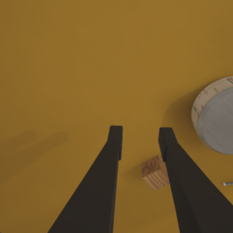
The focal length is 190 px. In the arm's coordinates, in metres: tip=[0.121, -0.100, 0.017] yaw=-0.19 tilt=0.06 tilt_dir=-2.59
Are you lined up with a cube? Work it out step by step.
Cube: pixel (155, 172)
Spot straight below the gripper: (140, 89)
Offset right in the image ≈ 0.025 m
Offset up in the image ≈ -0.100 m
Image right, in the arm's axes = (cos(yaw), sin(yaw)) = (cos(-0.19), sin(-0.19)) = (0.982, -0.189)
Image up, in the arm's axes = (-sin(yaw), cos(yaw)) = (0.189, 0.982)
Move = offset right × image right + offset up × image up = 0.025 × (0.982, -0.189) + (-0.100) × (0.189, 0.982) = (0.006, -0.103) m
New position = tip + move = (0.121, -0.100) + (0.006, -0.103) = (0.127, -0.203) m
Distance to move = √(0.006² + (-0.103)²) = 0.103 m
Lined up (within 0.02 m)? 0.103 ≥ 0.02, so no
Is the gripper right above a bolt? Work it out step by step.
Bolt: pixel (232, 183)
Spot straight below the gripper: (140, 89)
Offset right in the image ≈ 0.140 m
Offset up in the image ≈ -0.135 m
Image right, in the arm's axes = (cos(yaw), sin(yaw)) = (cos(-0.19), sin(-0.19)) = (0.982, -0.189)
Image up, in the arm's axes = (-sin(yaw), cos(yaw)) = (0.189, 0.982)
Move = offset right × image right + offset up × image up = 0.140 × (0.982, -0.189) + (-0.135) × (0.189, 0.982) = (0.112, -0.159) m
New position = tip + move = (0.121, -0.100) + (0.112, -0.159) = (0.233, -0.259) m
Distance to move = √(0.112² + (-0.159)²) = 0.194 m
Lined up (within 0.02 m)? 0.194 ≥ 0.02, so no
